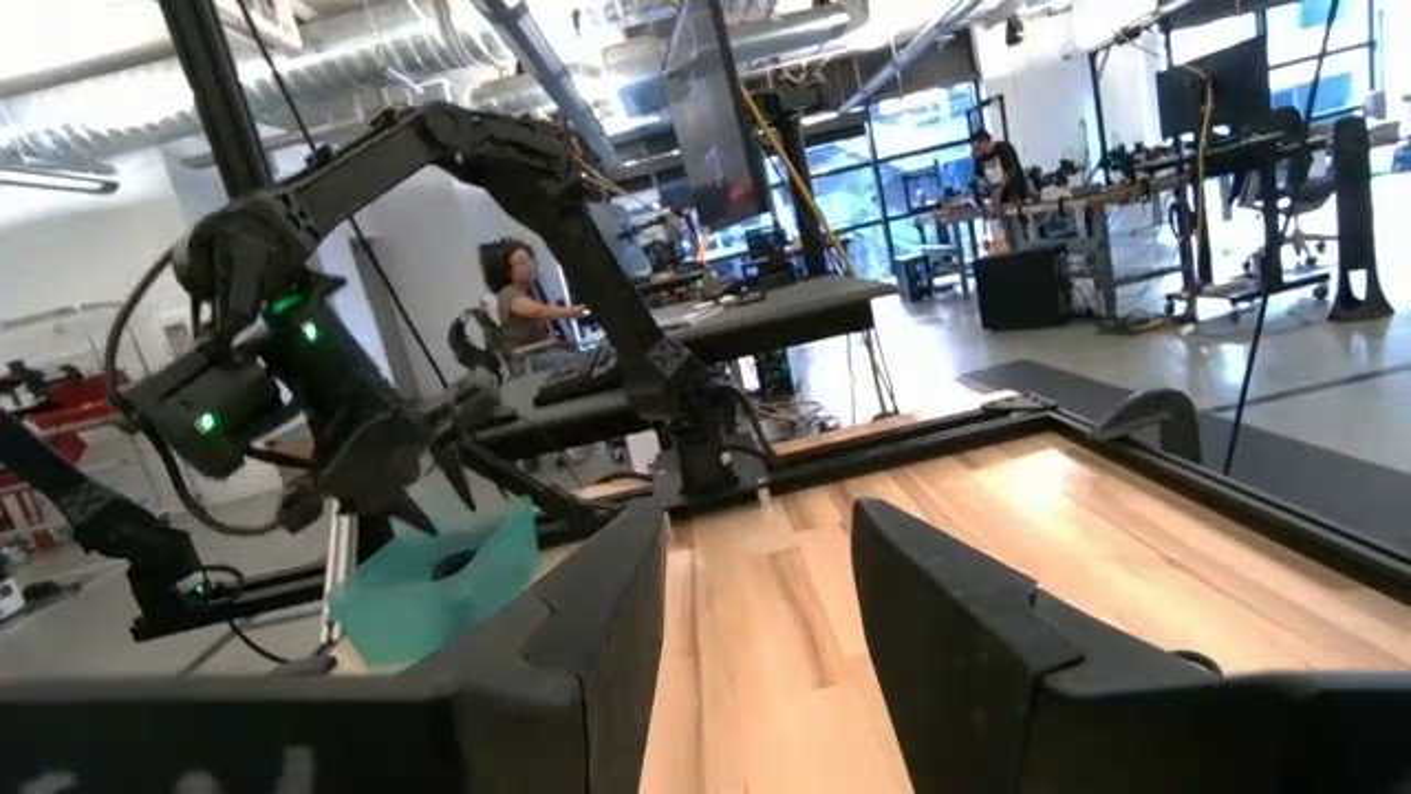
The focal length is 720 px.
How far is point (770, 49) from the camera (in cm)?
512.1
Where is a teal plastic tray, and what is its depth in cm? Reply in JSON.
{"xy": [404, 607], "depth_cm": 57.2}
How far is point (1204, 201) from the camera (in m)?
3.993
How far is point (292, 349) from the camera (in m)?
0.477
